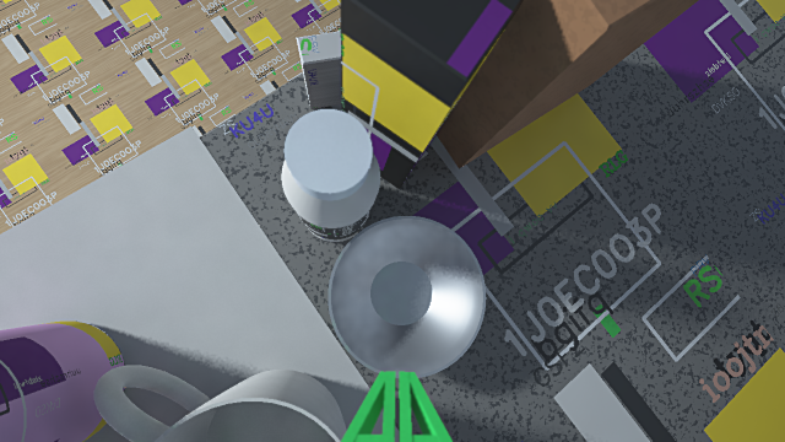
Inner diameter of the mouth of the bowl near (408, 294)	0.09 m
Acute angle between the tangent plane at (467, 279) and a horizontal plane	53°
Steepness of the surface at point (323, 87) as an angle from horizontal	90°
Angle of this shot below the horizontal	79°
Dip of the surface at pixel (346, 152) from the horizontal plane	0°
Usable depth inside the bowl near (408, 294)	0.03 m
